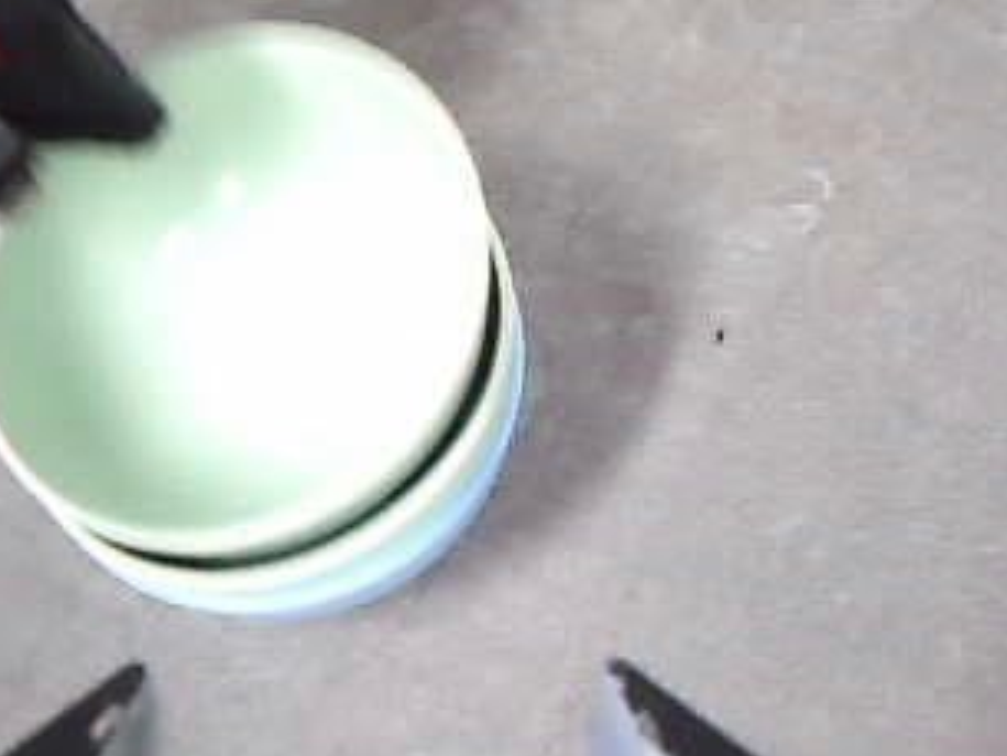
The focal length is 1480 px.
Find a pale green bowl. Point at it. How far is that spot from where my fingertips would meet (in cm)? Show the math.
Where the fingertips would meet: pixel (378, 701), depth ≈ 13.4 cm
Pale green bowl: pixel (226, 321), depth ≈ 38.7 cm
Forward = object depth - fingertip depth = 38.7 - 13.4 = 25.3 cm
Right of the fingertips ≈ -4.0 cm
Down from the fingertips ≈ -5.0 cm
Total distance = √(forward² + right² + down²) = √(25.3² + (-4.0)² + (-5.0)²) = 26.1 cm
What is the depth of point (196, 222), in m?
0.385
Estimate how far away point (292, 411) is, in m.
0.378
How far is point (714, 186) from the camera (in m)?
0.455
